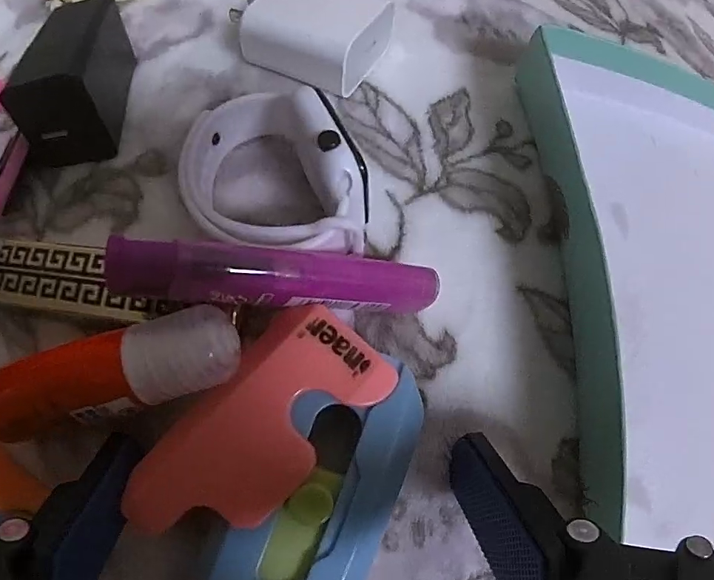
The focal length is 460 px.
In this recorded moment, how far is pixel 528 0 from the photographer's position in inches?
7.33

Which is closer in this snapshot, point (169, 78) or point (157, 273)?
point (157, 273)

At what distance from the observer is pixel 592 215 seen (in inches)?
4.34

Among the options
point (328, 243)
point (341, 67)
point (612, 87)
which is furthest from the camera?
point (612, 87)

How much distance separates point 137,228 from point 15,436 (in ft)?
0.23

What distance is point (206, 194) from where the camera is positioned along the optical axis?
12.6 cm

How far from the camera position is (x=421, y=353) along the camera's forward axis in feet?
0.41

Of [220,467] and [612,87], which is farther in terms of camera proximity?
[612,87]

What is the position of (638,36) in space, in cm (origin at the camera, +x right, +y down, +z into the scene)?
(16.7, -14.4, 19.4)

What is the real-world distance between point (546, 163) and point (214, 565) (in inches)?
6.02

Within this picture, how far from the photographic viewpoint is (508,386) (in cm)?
12.3

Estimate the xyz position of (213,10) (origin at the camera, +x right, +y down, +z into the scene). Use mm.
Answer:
(-57, -121, 162)

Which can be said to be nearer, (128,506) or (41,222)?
(128,506)

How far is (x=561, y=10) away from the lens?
0.19 metres

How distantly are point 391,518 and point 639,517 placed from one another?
84mm

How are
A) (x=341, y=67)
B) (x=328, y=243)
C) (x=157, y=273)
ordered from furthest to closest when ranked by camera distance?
(x=341, y=67)
(x=328, y=243)
(x=157, y=273)

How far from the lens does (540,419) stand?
12.1cm

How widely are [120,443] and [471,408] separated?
92 mm

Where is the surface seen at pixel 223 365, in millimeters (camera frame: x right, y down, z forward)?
(-29, 16, 94)

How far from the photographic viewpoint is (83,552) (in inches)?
2.61

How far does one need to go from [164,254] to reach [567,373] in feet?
0.38

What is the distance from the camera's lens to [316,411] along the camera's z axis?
0.10m

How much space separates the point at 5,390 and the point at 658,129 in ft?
0.84
